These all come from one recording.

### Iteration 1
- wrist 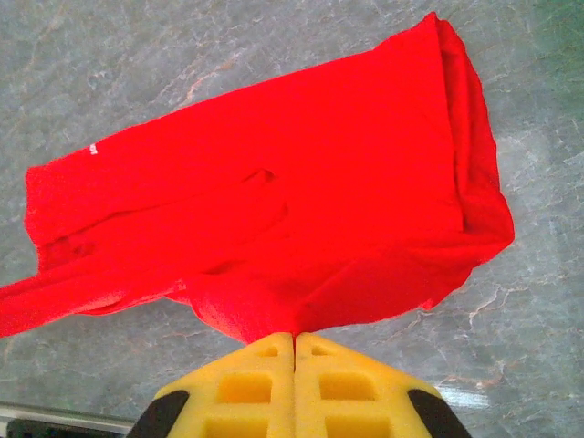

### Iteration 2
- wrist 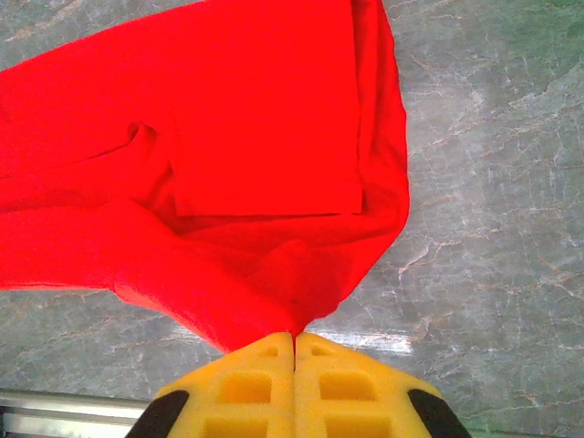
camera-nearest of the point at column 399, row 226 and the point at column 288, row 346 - the point at column 288, row 346
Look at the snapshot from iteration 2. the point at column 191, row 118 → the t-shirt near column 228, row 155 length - 0.050 meters
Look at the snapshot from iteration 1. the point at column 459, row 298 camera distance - 0.347 meters
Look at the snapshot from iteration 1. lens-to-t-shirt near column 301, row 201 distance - 0.361 meters
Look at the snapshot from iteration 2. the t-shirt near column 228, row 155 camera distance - 0.320 meters
